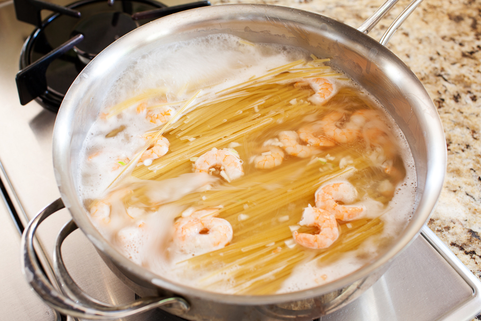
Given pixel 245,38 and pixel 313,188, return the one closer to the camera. Pixel 313,188.
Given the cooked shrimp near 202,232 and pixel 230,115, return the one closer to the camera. The cooked shrimp near 202,232.
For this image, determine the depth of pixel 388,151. Approximately 39.5 cm.
